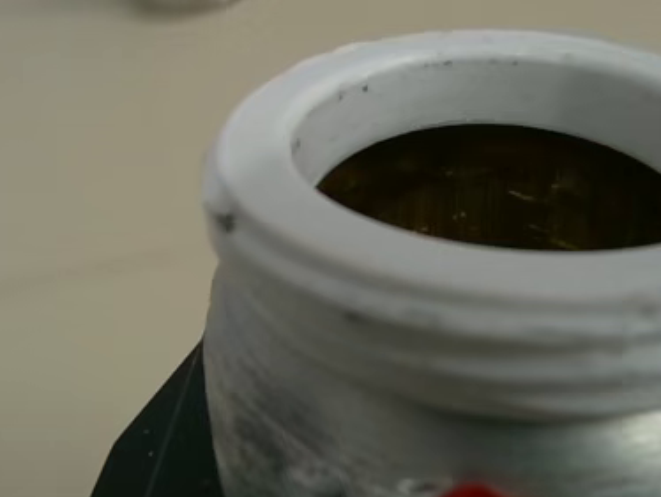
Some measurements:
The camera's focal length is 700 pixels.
[INFO] the surface at (598, 221) z distance from camera (cm): 7.3
[INFO] the surface at (471, 78) z-depth (cm): 6.8
[INFO] line length the surface at (598, 221) to the surface at (518, 193) (cm): 0.9
[INFO] the surface at (370, 92) camera depth (cm): 6.6
